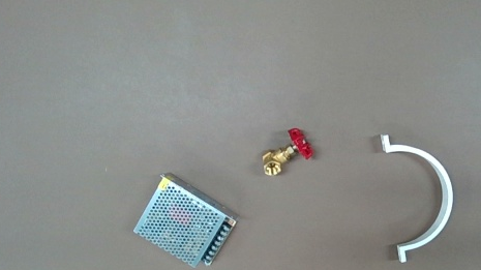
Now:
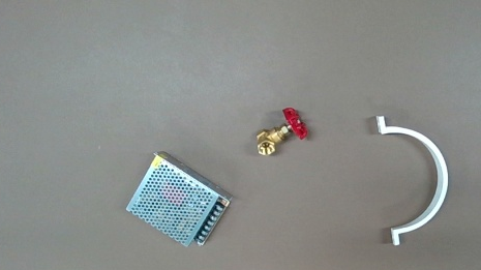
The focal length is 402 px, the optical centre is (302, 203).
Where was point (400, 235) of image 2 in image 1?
[407, 252]
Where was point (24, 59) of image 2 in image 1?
[31, 84]
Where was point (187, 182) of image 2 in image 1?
[194, 203]
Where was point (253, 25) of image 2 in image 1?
[258, 47]
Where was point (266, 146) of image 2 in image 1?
[272, 166]
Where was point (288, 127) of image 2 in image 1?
[293, 147]
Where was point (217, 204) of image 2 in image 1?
[224, 224]
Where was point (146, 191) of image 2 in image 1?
[153, 213]
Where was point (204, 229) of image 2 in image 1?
[211, 249]
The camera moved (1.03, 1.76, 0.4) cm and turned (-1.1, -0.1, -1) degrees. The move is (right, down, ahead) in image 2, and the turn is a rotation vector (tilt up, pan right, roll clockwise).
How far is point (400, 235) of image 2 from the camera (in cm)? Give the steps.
In image 1: (407, 252)
Lens distortion: small
Without the rotation = (407, 252) rotated by (1.1, 0.1, 1) degrees = (407, 246)
Shift in y = 246 - 235 = 11 px
Pixels from centre = 246 - 203 = 43 px
Depth = (focal length · move down - pixels from centre · move ahead) / shift = (402 · 1.76 - 43 · 0.4) / 11 = (707.52 - 17.2) / 11 = 690.32 / 11 = 62.8 cm
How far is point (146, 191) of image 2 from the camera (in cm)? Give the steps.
In image 1: (153, 213)
Lens distortion: small
Without the rotation = (153, 213) rotated by (1.1, 0.1, 1) degrees = (154, 203)
Shift in y = 203 - 191 = 12 px
Pixels from centre = 203 - 203 = 0 px
Depth = (focal length · move down - pixels from centre · move ahead) / shift = (402 · 1.76 - 0 · 0.4) / 12 = (707.52 - 0) / 12 = 707.52 / 12 = 59.0 cm
